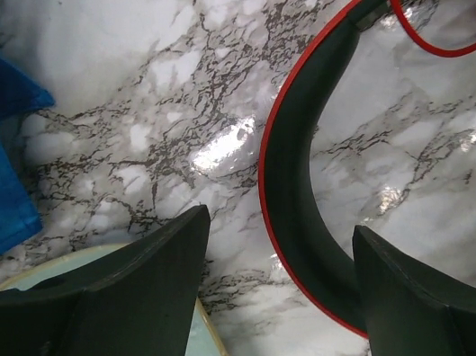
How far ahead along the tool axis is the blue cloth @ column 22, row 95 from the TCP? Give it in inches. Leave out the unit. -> 2.8
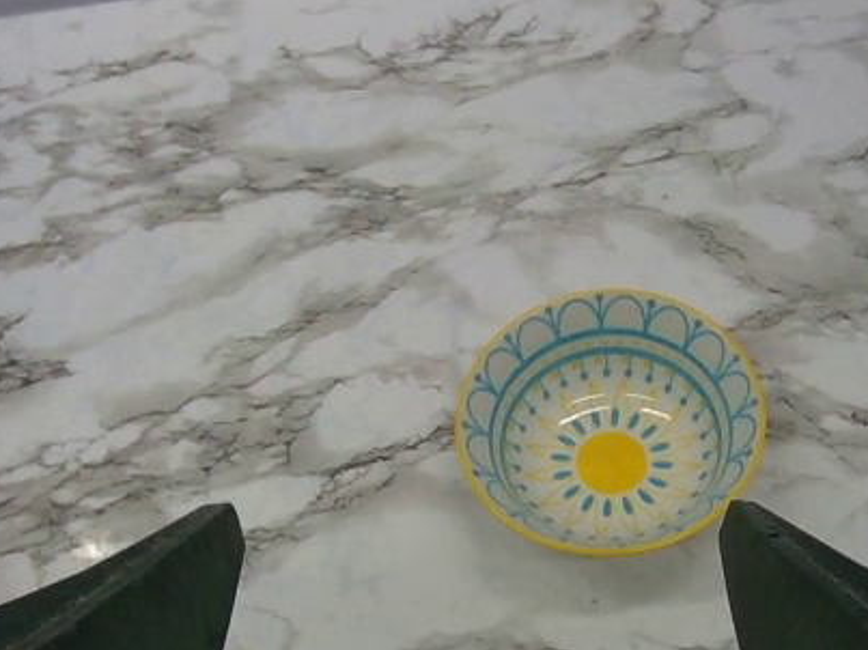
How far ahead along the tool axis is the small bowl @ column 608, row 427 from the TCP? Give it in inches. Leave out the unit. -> 6.5
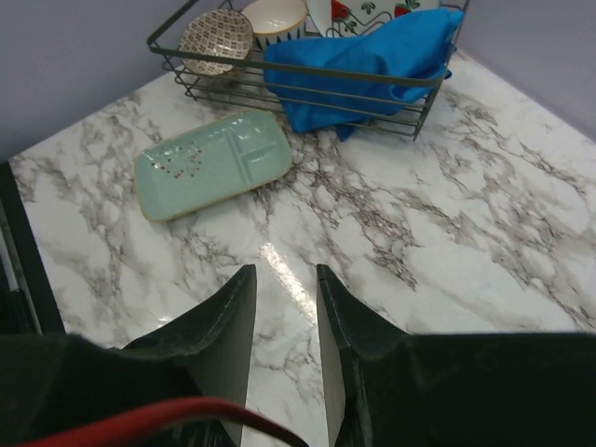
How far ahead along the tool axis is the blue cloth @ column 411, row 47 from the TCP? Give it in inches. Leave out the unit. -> 13.6
